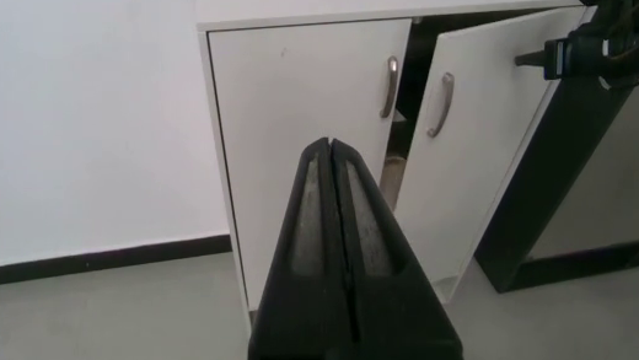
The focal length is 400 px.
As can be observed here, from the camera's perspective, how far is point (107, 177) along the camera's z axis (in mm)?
920

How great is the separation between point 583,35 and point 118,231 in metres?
1.059

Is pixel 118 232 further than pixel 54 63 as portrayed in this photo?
Yes

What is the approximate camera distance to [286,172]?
2.057 ft

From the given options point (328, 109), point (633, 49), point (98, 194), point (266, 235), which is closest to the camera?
point (633, 49)

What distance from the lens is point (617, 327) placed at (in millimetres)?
1133

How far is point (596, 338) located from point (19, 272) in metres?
1.559

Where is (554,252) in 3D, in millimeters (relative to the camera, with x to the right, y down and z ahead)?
(611, 188, 1076)

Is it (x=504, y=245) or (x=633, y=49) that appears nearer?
(x=633, y=49)

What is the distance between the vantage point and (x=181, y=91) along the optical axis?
2.700ft

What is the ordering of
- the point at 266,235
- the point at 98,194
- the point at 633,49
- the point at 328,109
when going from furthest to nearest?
1. the point at 98,194
2. the point at 266,235
3. the point at 328,109
4. the point at 633,49

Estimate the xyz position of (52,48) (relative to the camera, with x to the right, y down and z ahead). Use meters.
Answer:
(-0.495, -0.243, 0.707)

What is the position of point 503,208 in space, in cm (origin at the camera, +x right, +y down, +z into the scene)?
(47.6, 7.3, 106.9)

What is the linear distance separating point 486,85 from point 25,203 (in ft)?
3.340

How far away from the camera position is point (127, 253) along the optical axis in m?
1.090

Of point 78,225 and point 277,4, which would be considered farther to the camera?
point 78,225

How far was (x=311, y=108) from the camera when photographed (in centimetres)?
56.0

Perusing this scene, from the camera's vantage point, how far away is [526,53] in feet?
1.965

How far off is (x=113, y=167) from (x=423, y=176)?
68.7 centimetres

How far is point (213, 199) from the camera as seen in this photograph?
1.046 meters

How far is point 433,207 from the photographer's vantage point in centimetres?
80.1

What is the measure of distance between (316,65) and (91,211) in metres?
0.767

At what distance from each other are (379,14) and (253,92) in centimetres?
18.4
